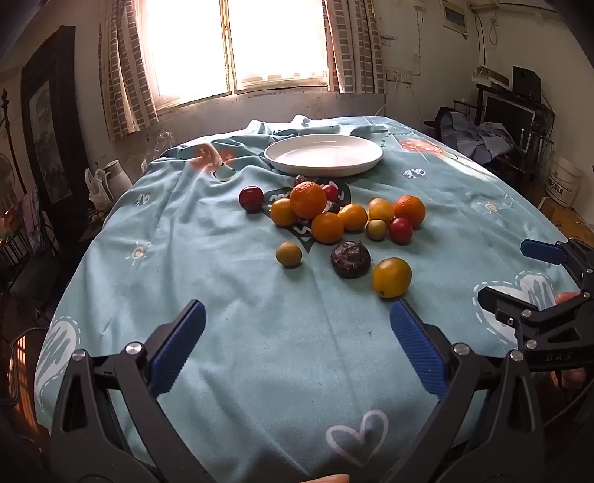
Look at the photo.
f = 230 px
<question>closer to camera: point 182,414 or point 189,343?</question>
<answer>point 189,343</answer>
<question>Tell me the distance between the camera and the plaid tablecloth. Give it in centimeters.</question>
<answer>no plaid tablecloth in view</answer>
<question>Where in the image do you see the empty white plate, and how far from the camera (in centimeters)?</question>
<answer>323,154, 50.8 centimeters</answer>
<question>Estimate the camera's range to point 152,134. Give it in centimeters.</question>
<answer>108.2 centimeters</answer>
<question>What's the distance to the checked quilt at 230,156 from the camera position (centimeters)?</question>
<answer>not found</answer>
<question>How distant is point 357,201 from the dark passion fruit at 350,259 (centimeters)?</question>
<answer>14.8 centimeters</answer>
